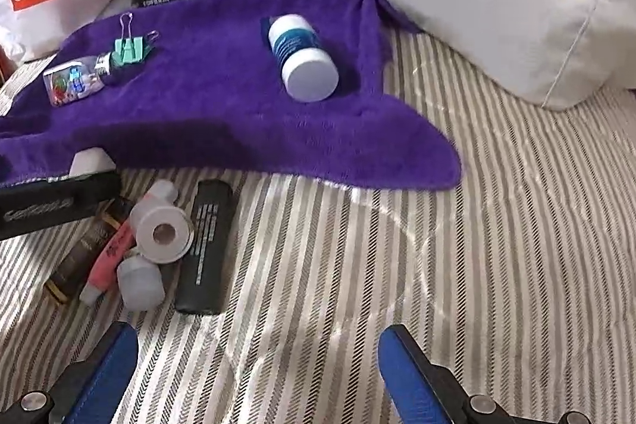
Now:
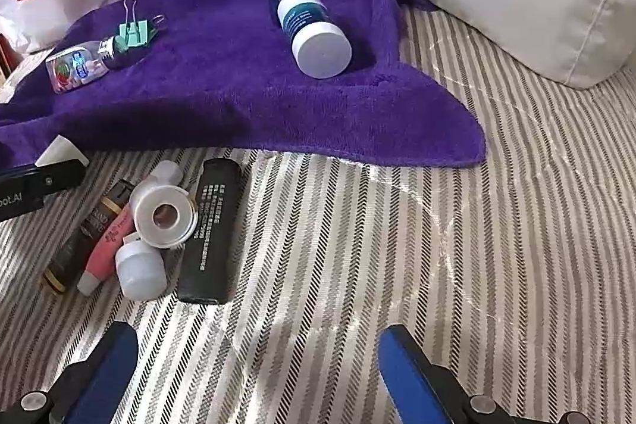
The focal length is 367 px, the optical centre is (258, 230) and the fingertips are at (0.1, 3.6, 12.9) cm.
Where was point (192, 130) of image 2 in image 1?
[186, 150]
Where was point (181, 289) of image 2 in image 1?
[178, 301]
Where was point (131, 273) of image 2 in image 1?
[132, 285]
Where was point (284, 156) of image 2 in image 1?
[272, 178]
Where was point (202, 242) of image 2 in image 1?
[198, 258]
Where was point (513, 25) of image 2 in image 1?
[494, 50]
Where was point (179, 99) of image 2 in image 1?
[173, 121]
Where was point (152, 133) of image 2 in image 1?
[148, 152]
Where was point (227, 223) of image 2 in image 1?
[220, 240]
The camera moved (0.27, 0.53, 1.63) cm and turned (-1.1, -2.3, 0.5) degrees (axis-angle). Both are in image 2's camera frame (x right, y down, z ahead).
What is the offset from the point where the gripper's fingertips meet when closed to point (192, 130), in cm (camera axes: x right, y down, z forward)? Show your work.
Same point in image 1: (186, 150)
Lens distortion: too large to triangulate
Depth ≈ 20.5 cm
Right of the camera ≈ -3.9 cm
Down from the camera ≈ -5.8 cm
From the fingertips = (right, down, depth) − fingertips = (-3.9, -5.8, 20.5) − (0.1, 3.6, 12.9) = (-4.0, -9.4, 7.6) cm
Would closing now pinch that exact spot? no
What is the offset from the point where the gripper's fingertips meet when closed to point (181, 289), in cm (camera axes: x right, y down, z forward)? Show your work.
Same point in image 1: (178, 301)
Lens distortion: too large to triangulate
Depth ≈ 16.1 cm
Right of the camera ≈ -3.5 cm
Down from the camera ≈ 2.7 cm
From the fingertips = (right, down, depth) − fingertips = (-3.5, 2.7, 16.1) − (0.1, 3.6, 12.9) = (-3.6, -0.9, 3.2) cm
Would closing now pinch that exact spot? no
